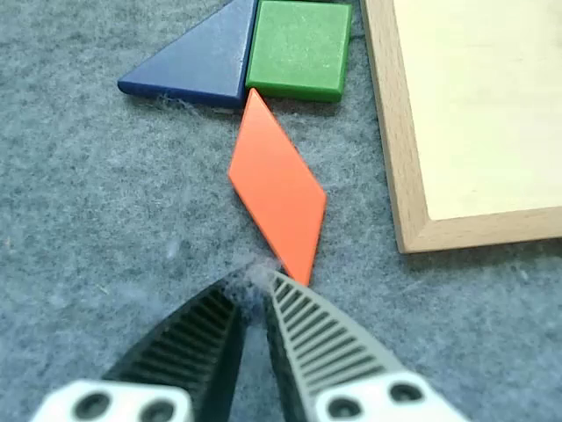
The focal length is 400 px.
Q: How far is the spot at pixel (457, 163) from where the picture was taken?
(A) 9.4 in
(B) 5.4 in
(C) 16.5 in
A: (B)
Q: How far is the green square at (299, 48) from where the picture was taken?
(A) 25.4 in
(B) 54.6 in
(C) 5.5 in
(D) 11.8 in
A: (C)
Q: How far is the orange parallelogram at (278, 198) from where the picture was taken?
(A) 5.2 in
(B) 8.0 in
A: (A)
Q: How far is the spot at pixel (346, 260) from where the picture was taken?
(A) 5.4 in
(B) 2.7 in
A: (A)
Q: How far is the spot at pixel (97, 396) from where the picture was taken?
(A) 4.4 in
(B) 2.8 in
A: (B)
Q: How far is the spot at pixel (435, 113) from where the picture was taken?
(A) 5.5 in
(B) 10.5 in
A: (A)
